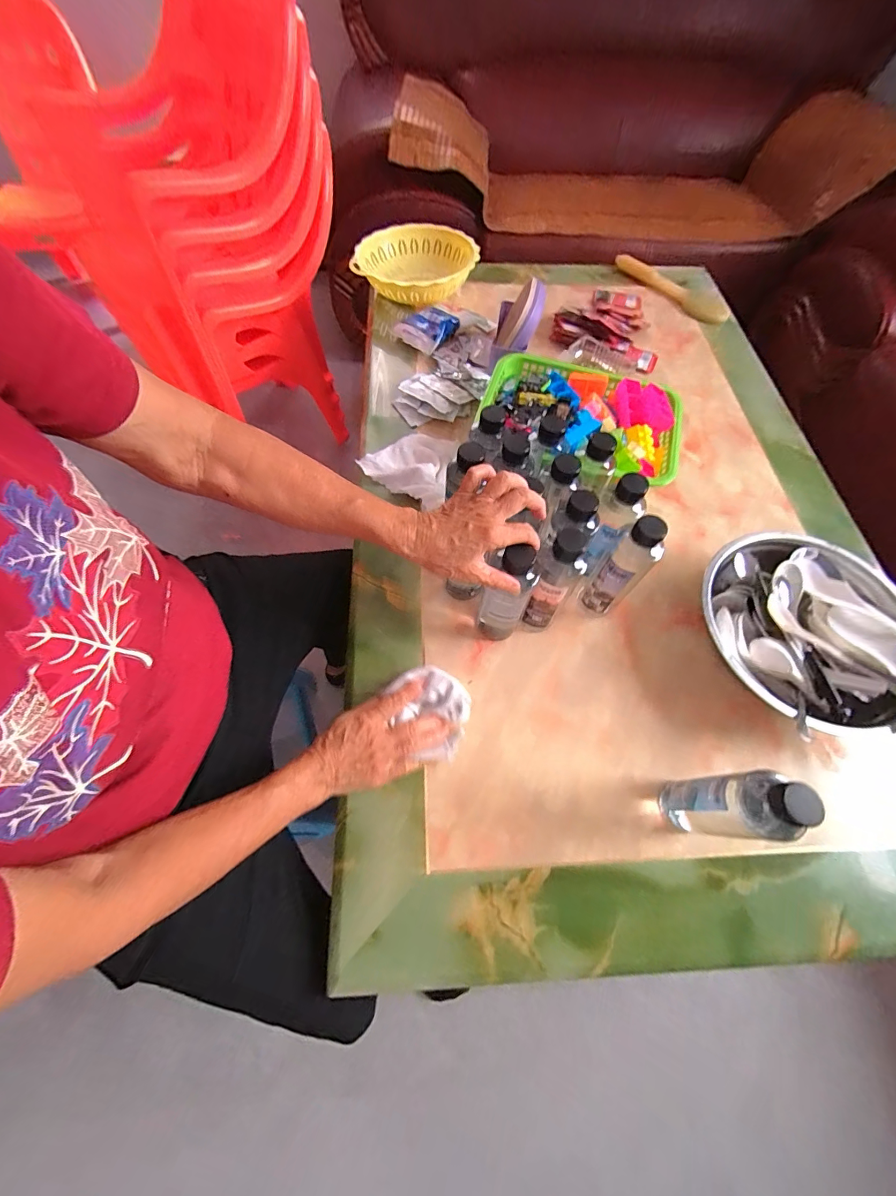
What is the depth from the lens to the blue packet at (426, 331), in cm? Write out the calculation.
Opposite edges: (407, 345), (445, 310)
Real span across the view ≈ 10.1 cm
Apparent span = √((445 - 407)² + (345 - 310)²) = 52 px
Focal length ≈ 430 px
Depth = focal length × real span / apparent span = 430 × 10.1 / 52 = 83.5 cm
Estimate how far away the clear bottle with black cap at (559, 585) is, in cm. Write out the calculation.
Opposite edges: (580, 529), (530, 629)
Real span across the view ≈ 13.3 cm
Apparent span = √((580 - 530)² + (629 - 529)²) = 112 px
Depth = focal length × real span / apparent span = 430 × 13.3 / 112 = 51.1 cm
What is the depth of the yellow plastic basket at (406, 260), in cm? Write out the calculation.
Opposite edges: (349, 261), (479, 260)
Real span across the view ≈ 27.5 cm
Apparent span = √((479 - 349)² + (261 - 260)²) = 130 px
Depth = focal length × real span / apparent span = 430 × 27.5 / 130 = 91.0 cm
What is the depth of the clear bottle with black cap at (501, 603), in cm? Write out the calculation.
Opposite edges: (526, 545), (488, 639)
Real span across the view ≈ 11.8 cm
Apparent span = √((526 - 488)² + (639 - 545)²) = 101 px
Depth = focal length × real span / apparent span = 430 × 11.8 / 101 = 50.2 cm
